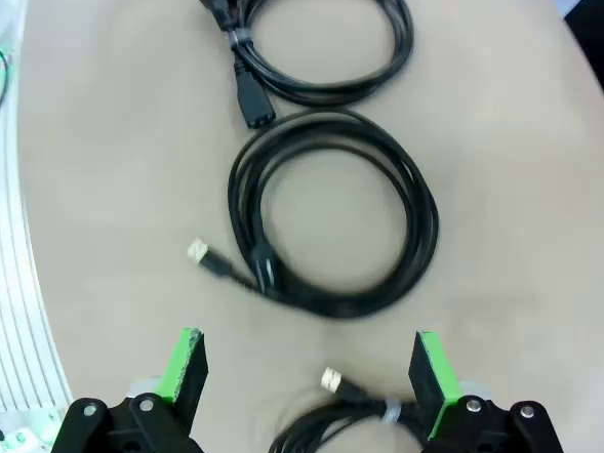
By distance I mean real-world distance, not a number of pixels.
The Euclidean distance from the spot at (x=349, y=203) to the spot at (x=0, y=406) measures 60.4 cm.
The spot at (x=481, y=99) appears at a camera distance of 28.3 cm.
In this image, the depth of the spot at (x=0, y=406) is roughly 39.0 cm.
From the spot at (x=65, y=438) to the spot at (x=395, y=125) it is 28.4 cm.
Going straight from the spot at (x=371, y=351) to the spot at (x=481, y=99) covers 22.8 cm.
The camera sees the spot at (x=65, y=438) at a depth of 6.8 cm.
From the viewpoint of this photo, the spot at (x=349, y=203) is 27.4 cm away.
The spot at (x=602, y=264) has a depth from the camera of 26.4 cm.
